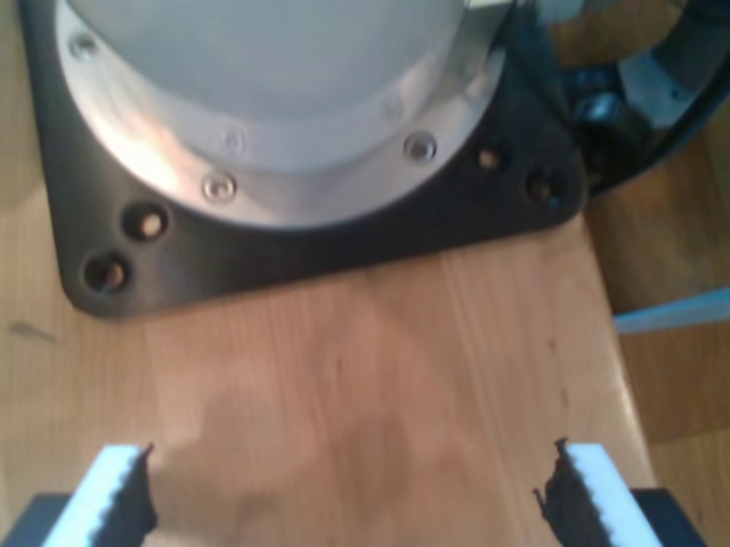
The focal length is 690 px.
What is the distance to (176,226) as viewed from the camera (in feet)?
0.617

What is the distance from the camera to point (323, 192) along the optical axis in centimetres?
16.8

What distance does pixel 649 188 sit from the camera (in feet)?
3.508

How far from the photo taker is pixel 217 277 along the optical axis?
0.189m

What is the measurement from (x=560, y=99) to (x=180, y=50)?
0.414 feet

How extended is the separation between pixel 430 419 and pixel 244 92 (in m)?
0.111

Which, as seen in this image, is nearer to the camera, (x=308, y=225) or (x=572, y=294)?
(x=308, y=225)

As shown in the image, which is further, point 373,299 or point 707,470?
point 707,470

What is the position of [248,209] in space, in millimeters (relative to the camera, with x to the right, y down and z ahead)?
(-30, -18, 175)

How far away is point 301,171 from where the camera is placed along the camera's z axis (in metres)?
0.152

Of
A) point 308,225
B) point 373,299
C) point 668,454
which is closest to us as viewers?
point 308,225

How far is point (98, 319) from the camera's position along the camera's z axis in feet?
0.626

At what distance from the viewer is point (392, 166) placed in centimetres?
16.7

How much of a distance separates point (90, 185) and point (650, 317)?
0.527 m

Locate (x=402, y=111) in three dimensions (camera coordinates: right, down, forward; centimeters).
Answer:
(0.7, -3.2, 13.2)

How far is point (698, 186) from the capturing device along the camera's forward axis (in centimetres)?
107.2

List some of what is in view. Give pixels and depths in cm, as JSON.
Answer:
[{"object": "black arm-base plate", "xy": [298, 239], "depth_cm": 17.9}, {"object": "wooden table", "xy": [376, 377], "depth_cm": 19.1}]

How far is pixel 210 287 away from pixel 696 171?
1054 mm
